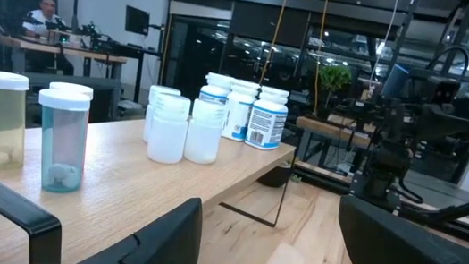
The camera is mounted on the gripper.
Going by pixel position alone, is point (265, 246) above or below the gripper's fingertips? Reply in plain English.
Point (265, 246) appears below the gripper's fingertips in the image.

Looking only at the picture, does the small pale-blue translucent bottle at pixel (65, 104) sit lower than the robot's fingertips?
No.

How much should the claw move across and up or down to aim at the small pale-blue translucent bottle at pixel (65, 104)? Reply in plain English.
0.112 metres to the left and 0.029 metres up in the tool frame.

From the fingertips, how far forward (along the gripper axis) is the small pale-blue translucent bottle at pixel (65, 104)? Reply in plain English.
Looks like 0.067 metres.

